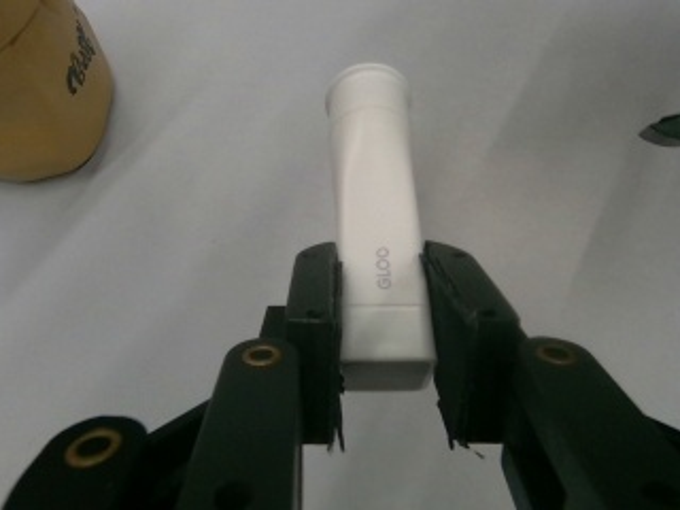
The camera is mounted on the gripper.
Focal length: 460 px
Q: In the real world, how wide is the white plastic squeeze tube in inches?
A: 0.6 inches
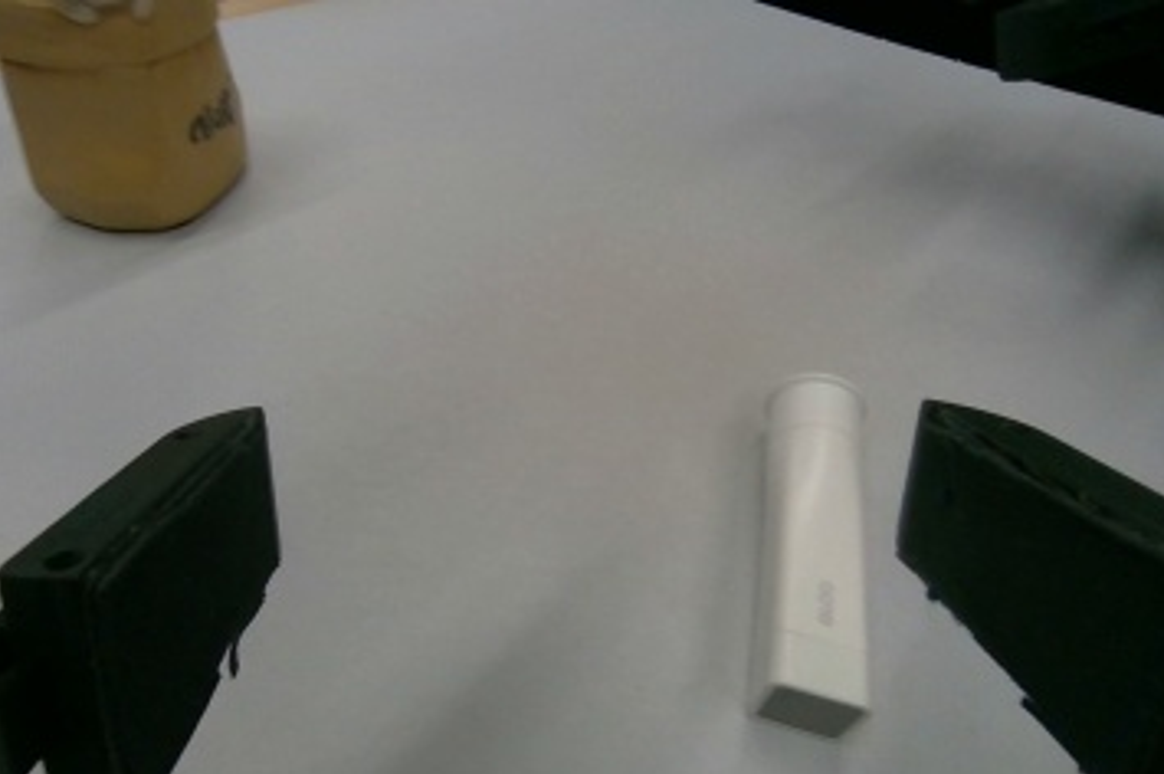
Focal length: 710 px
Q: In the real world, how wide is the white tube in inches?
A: 0.9 inches
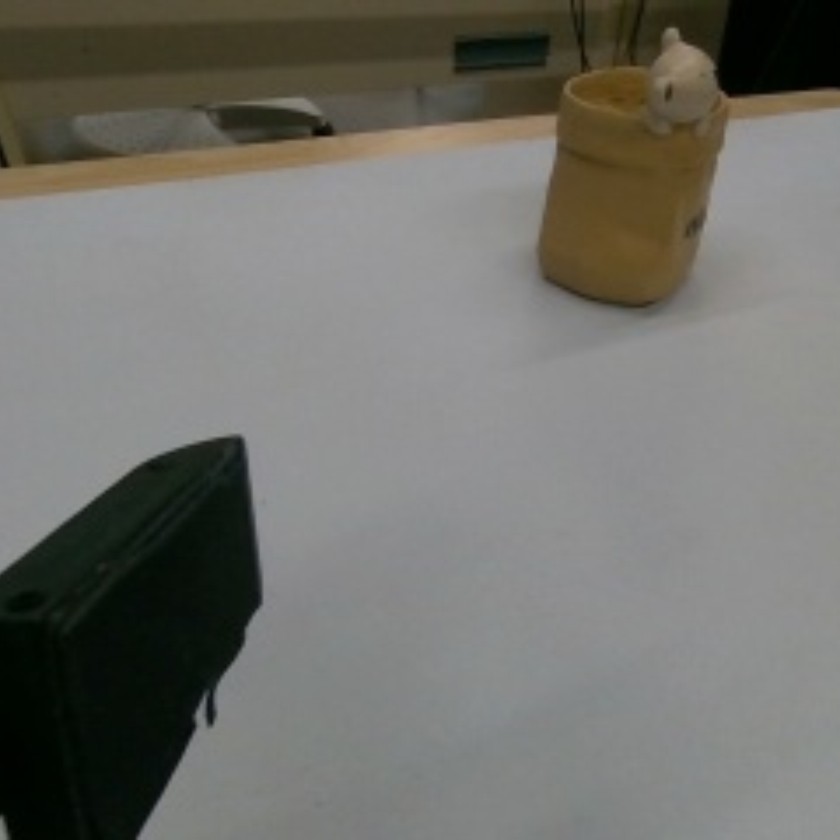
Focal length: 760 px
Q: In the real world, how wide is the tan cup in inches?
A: 2.4 inches
